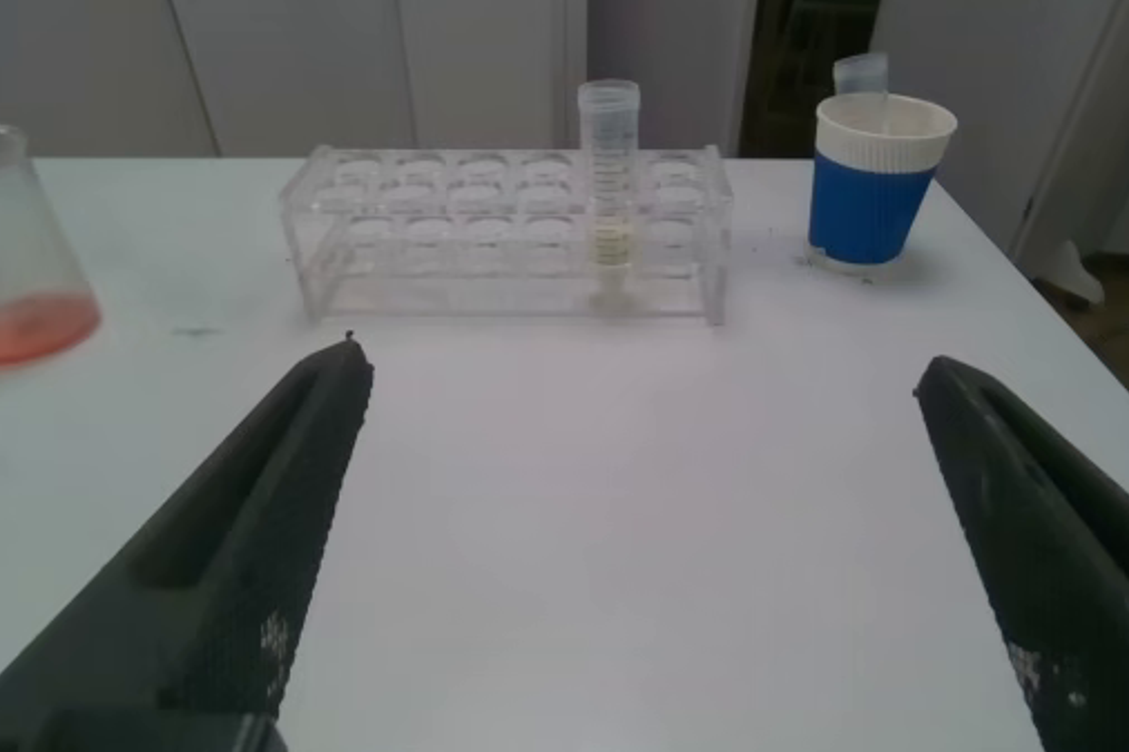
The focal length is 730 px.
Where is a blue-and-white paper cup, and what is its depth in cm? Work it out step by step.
Position in the image: (853, 208)
Edge pixels: (876, 269), (888, 98)
Size in pixels = √((888 - 876)² + (269 - 98)²) = 171 px
True size ≈ 10.3 cm
Depth = focal length × true size / size in pixels = 730 × 10.3 / 171 = 44.0 cm
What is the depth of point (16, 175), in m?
0.35
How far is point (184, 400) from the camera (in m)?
0.37
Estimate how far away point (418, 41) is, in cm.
123.8
